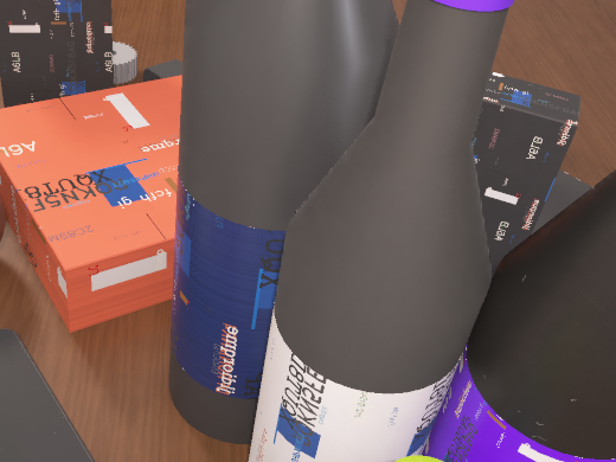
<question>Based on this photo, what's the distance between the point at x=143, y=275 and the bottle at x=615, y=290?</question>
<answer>30.9 centimeters</answer>
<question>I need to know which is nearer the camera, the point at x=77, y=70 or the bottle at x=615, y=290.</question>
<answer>The bottle at x=615, y=290</answer>
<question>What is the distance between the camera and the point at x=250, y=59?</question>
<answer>28.6 centimeters</answer>
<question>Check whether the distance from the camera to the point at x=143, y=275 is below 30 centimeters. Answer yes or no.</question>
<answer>No</answer>
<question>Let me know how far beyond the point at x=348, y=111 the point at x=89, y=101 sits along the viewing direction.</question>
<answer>27.6 centimeters</answer>
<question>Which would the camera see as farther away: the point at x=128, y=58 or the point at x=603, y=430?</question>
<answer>The point at x=128, y=58</answer>
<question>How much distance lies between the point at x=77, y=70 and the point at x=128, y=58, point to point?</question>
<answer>7.4 centimeters</answer>
